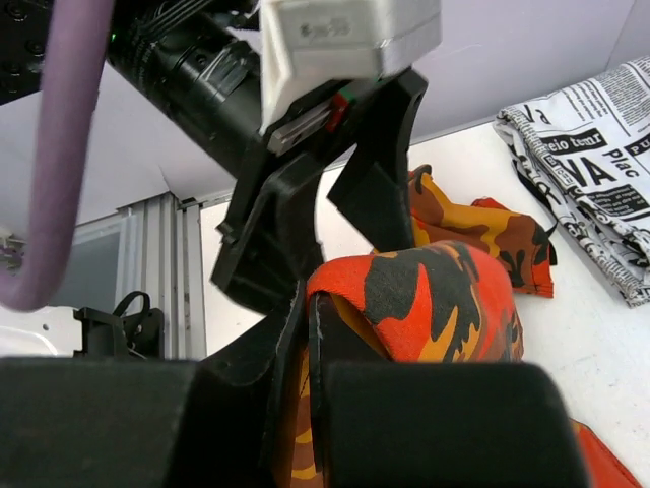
[request] please estimate depth for the spot at (599, 395)
[reply] roughly 0.404 m
[request] Given the spot at (436, 125) and the spot at (65, 92), return the one closer to the camera.
[reply] the spot at (65, 92)
[request] How long would a straight line from the spot at (436, 125) to the spot at (65, 92) be?
[reply] roughly 0.623 m
[request] ok so the spot at (303, 327) and the spot at (270, 85), which one is further away from the camera in this shot
[reply] the spot at (270, 85)
[request] Of the spot at (427, 209) and the spot at (335, 191), is the latter farther from the camera? (yes/no)
[reply] no
[request] Measure how far the spot at (270, 85) and the spot at (599, 395) are from each other.
[reply] roughly 0.450 m
